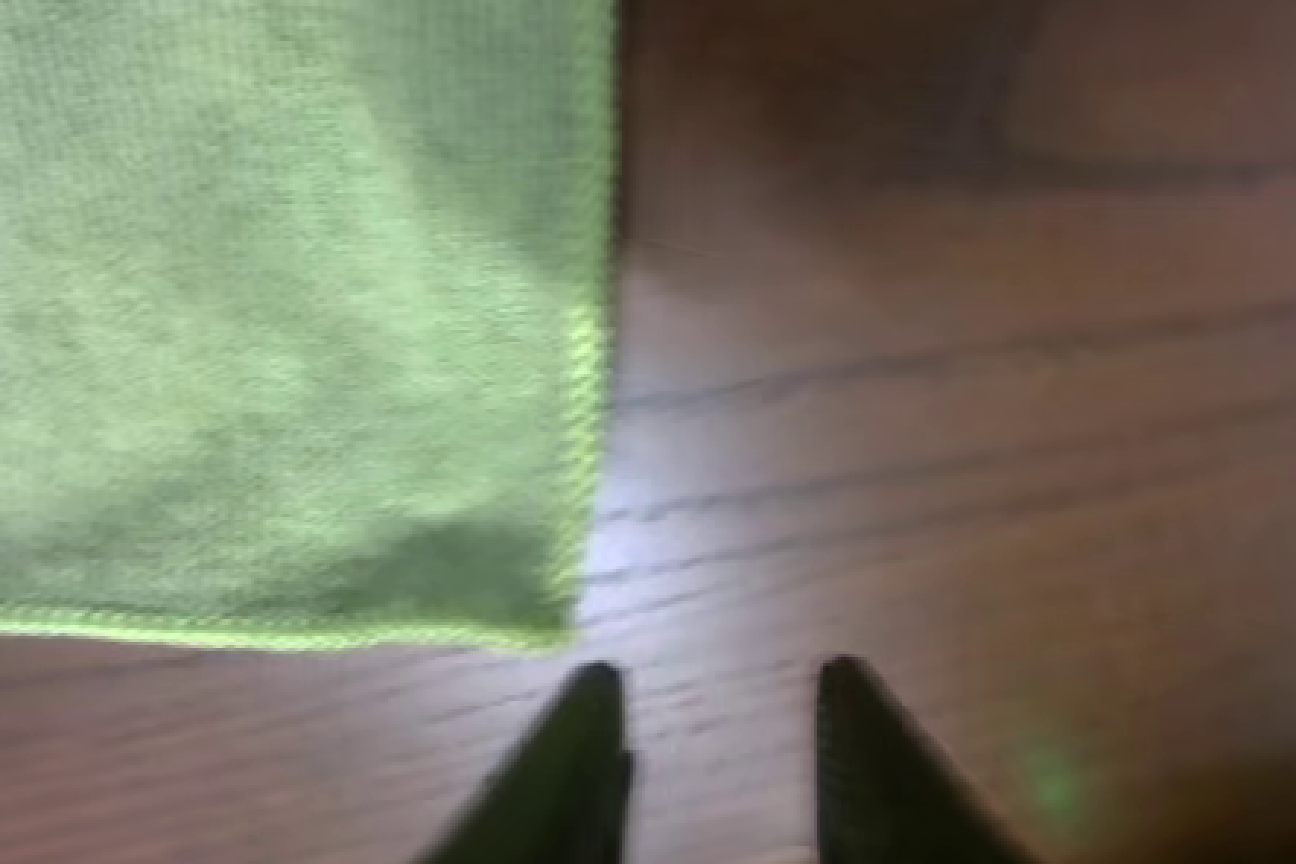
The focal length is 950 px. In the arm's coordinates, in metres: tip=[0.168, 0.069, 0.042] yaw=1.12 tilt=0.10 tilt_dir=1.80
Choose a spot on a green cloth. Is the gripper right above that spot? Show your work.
Green cloth: pixel (199, 97)
Spot straight below the gripper: (678, 478)
Offset right in the picture ~ -0.062 m
Offset up in the picture ~ 0.058 m
Picture right, in the arm's axes = (cos(yaw), sin(yaw)) = (cos(1.12), sin(1.12)) = (0.436, 0.900)
Picture up, in the arm's axes = (-sin(yaw), cos(yaw)) = (-0.900, 0.436)
Move = offset right * picture right + offset up * picture up = -0.062 * (0.436, 0.900) + 0.058 * (-0.900, 0.436) = (-0.079, -0.031) m
Target = tip + move = (0.168, 0.069) + (-0.079, -0.031) = (0.089, 0.038) m
Length of the move = sqrt((-0.079)**2 + (-0.031)**2) = 0.085 m
Lined up (within 0.02 m)? 0.085 >= 0.02, so no
